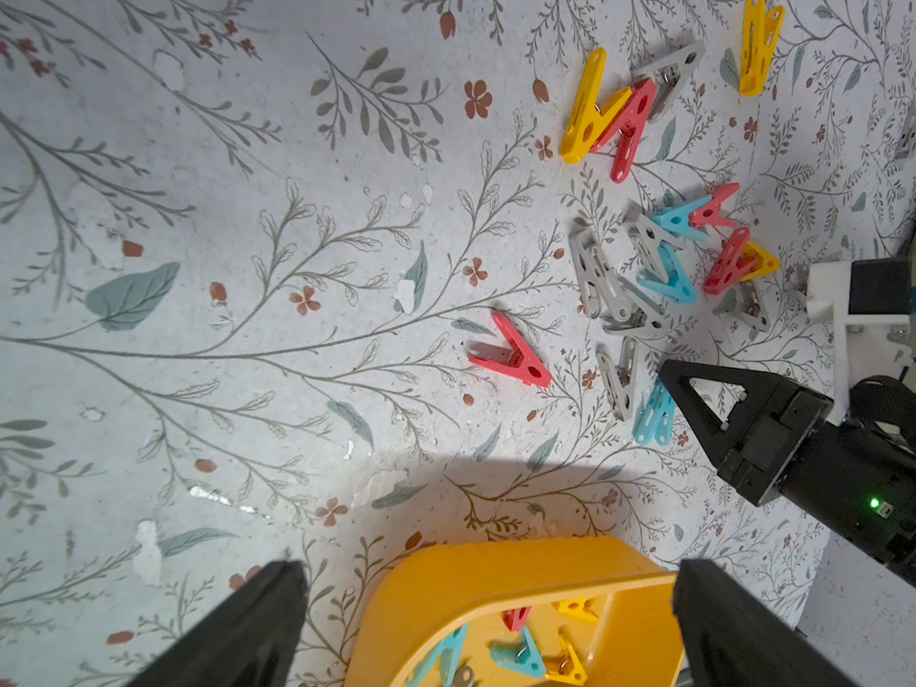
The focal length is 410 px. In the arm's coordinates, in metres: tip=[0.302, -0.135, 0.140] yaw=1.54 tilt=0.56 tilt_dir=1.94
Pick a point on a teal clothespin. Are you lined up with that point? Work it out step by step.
Teal clothespin: at (445, 658)
Spot straight below the gripper: (366, 391)
Error right in the picture ≈ 0.031 m
Error up in the picture ≈ -0.170 m
Picture right, in the arm's axes = (cos(yaw), sin(yaw)) = (cos(1.54), sin(1.54)) = (0.031, 1.000)
Picture up, in the arm's axes = (-sin(yaw), cos(yaw)) = (-1.000, 0.031)
Move = error right × picture right + error up × picture up = 0.031 × (0.031, 1.000) + (-0.170) × (-1.000, 0.031) = (0.171, 0.026) m
Target = tip + move = (0.302, -0.135) + (0.171, 0.026) = (0.473, -0.109) m
Length of the move = √(0.171² + 0.026²) = 0.173 m
Lined up (within 0.02 m)? 0.173 ≥ 0.02, so no
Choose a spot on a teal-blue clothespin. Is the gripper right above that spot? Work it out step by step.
Teal-blue clothespin: at (523, 661)
Spot straight below the gripper: (366, 391)
Error right in the picture ≈ 0.088 m
Error up in the picture ≈ -0.203 m
Picture right, in the arm's axes = (cos(yaw), sin(yaw)) = (cos(1.54), sin(1.54)) = (0.031, 1.000)
Picture up, in the arm's axes = (-sin(yaw), cos(yaw)) = (-1.000, 0.031)
Move = error right × picture right + error up × picture up = 0.088 × (0.031, 1.000) + (-0.203) × (-1.000, 0.031) = (0.206, 0.082) m
Target = tip + move = (0.302, -0.135) + (0.206, 0.082) = (0.508, -0.053) m
Length of the move = √(0.206² + 0.082²) = 0.222 m
Lined up (within 0.02 m)? 0.222 ≥ 0.02, so no
